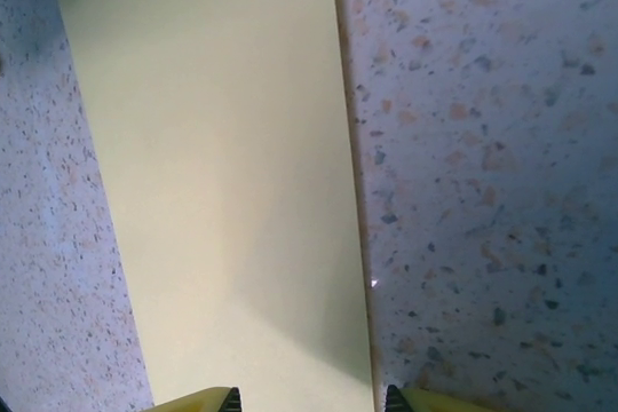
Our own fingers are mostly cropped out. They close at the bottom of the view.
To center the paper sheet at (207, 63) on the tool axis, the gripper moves 2.6 cm left and 6.3 cm up.
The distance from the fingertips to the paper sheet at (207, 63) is 8.4 cm.
